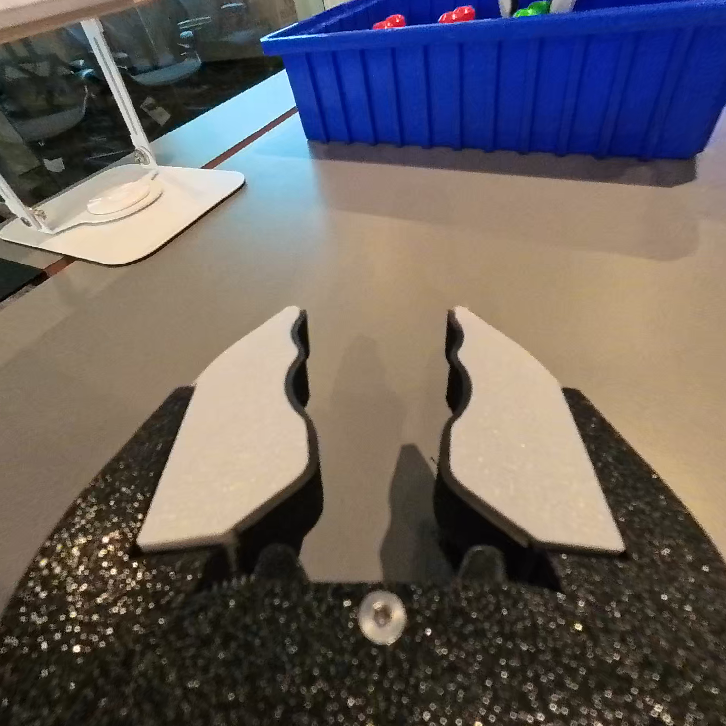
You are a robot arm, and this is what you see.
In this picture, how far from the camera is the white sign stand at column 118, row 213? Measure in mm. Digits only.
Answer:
391
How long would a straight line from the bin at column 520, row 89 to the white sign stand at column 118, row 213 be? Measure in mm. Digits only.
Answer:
385
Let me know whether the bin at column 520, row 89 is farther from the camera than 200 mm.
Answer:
yes
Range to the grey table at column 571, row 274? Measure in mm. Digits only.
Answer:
237
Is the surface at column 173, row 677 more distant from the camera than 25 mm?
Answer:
yes
